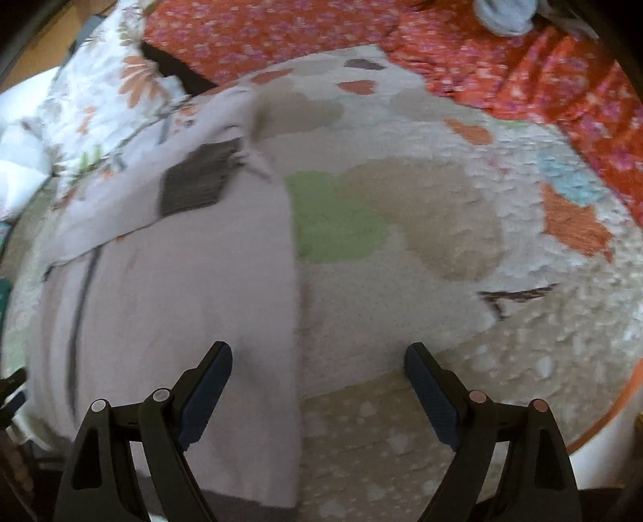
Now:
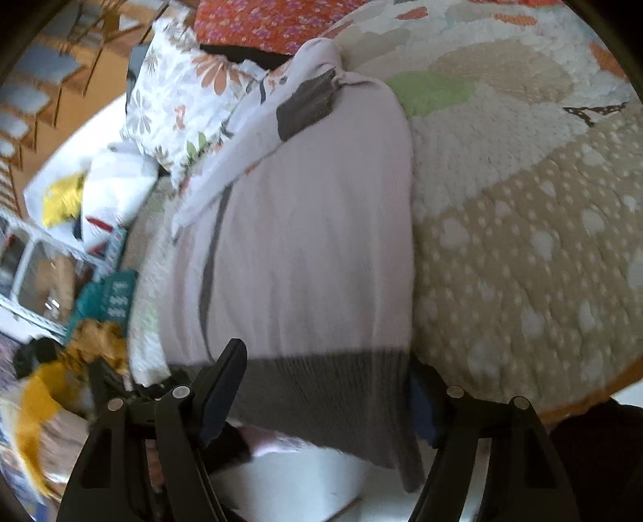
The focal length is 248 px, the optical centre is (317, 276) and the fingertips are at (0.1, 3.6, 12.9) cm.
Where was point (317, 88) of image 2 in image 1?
[210, 163]
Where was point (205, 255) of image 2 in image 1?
[70, 325]
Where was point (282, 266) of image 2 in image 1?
[140, 394]
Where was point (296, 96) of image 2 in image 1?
[188, 163]
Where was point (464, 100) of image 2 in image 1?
[365, 254]
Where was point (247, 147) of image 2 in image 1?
[124, 206]
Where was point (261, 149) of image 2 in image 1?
[136, 217]
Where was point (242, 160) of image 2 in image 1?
[116, 221]
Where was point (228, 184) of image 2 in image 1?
[98, 244]
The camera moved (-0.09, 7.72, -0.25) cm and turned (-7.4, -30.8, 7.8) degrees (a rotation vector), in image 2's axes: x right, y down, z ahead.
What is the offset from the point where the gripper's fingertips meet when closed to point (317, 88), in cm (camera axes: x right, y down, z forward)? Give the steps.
Same point in image 1: (210, 163)
Lens distortion: too large to triangulate
Depth ≈ 20.8 cm
Right of the camera ≈ 0.0 cm
Down from the camera ≈ -20.1 cm
Offset = (right, down, depth) - fingertips = (0.0, -20.1, 20.8) - (0.1, 3.6, 12.9) = (-0.1, -23.7, 7.9) cm
Between the fingers? no
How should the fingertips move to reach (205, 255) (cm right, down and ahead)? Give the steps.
Same point in image 1: (70, 325)
Lens distortion: too large to triangulate
Depth ≈ 28.6 cm
Right of the camera ≈ -14.0 cm
Down from the camera ≈ -2.7 cm
Offset = (right, down, depth) - fingertips = (-14.0, -2.7, 28.6) - (0.1, 3.6, 12.9) = (-14.1, -6.3, 15.7) cm
Between the fingers? no
